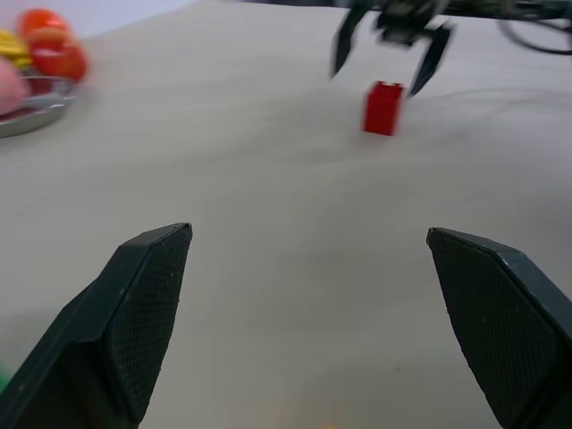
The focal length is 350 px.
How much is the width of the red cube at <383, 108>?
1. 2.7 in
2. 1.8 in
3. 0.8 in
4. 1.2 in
4.
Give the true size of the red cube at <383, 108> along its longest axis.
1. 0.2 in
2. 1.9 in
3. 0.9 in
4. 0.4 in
2.
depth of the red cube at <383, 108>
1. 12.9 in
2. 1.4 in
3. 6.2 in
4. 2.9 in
1.
